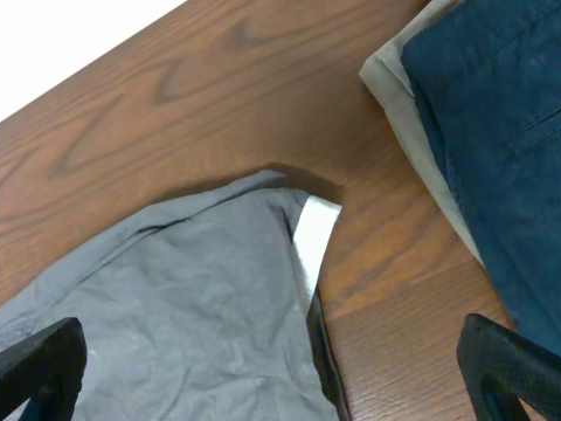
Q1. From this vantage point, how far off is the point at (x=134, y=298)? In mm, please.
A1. Its depth is about 303 mm.

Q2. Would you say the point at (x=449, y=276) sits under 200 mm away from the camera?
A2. No.

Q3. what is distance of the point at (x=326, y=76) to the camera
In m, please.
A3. Close to 0.326 m.

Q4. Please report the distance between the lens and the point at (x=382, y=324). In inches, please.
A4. 10.5 in from the camera.

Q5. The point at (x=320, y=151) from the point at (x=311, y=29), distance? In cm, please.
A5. It's about 11.8 cm.

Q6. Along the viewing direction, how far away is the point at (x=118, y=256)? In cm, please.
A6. I'd say 31.1 cm.

